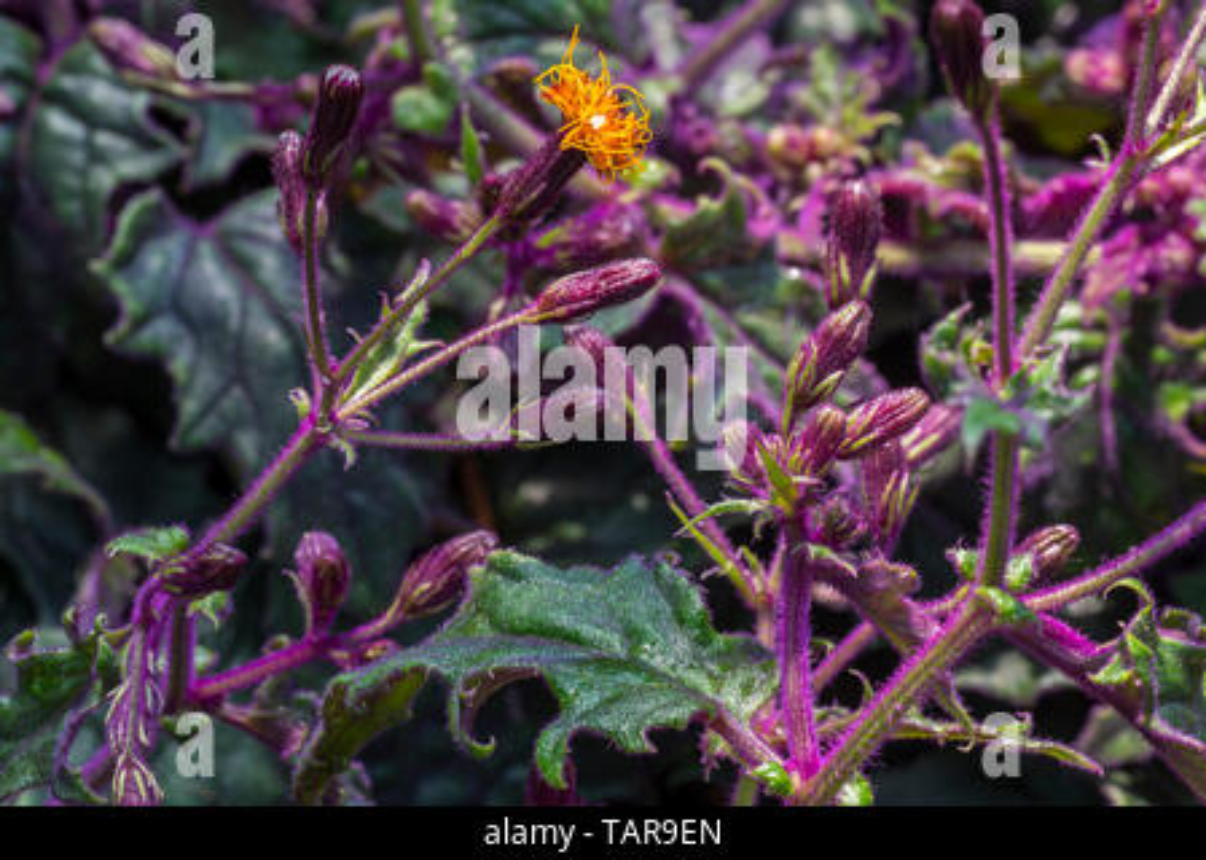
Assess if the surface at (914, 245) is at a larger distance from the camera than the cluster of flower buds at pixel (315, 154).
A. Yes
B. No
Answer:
A
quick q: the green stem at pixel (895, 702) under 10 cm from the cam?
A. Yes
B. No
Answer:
B
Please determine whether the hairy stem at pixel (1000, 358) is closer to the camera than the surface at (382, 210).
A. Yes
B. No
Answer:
A
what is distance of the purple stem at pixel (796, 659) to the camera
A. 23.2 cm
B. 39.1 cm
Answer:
A
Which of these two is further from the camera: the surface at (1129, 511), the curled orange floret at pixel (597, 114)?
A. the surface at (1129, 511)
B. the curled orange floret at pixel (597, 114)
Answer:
A
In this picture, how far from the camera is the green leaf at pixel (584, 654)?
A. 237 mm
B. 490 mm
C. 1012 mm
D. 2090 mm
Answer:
A
